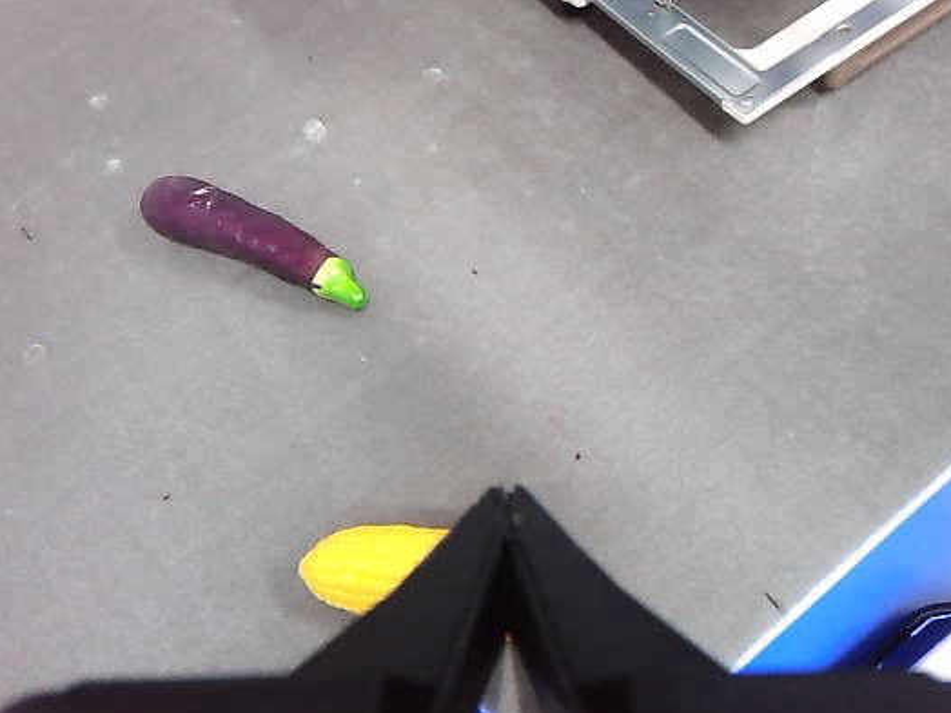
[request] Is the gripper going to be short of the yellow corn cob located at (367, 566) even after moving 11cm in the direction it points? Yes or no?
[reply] Yes.
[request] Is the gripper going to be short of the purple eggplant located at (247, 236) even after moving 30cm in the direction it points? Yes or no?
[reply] Yes.
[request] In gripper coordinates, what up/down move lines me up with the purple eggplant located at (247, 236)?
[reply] Down 4.0cm.
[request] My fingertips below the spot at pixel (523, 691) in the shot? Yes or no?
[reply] No.
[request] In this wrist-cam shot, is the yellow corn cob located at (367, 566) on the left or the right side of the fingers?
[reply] Left.
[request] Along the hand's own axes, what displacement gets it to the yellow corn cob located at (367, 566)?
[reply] Left 6.6cm / down 16.2cm / forward 22.4cm.
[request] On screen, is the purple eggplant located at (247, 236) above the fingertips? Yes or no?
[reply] Yes.
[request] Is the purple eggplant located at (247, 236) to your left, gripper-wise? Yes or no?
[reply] Yes.
